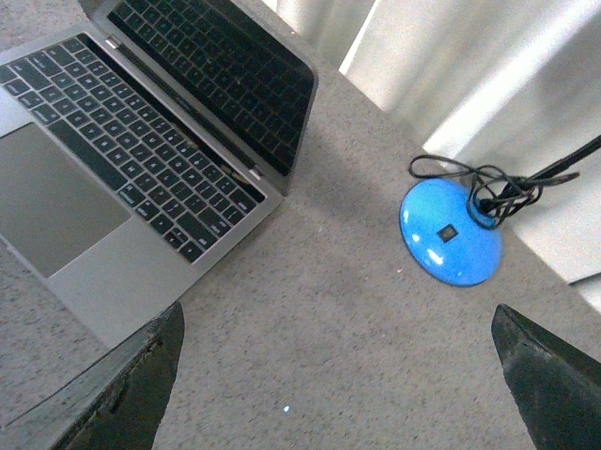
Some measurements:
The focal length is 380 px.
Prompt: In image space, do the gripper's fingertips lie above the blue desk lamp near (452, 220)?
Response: No.

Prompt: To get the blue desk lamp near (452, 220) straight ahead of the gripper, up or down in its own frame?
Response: Go down.

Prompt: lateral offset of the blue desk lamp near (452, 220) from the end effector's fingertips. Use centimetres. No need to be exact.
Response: 16 centimetres right, more or less.

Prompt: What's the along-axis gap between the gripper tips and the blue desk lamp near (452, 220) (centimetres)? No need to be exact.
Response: Roughly 30 centimetres.

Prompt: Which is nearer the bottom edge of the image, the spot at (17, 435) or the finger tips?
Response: The spot at (17, 435) is closer to the bottom edge than the finger tips.

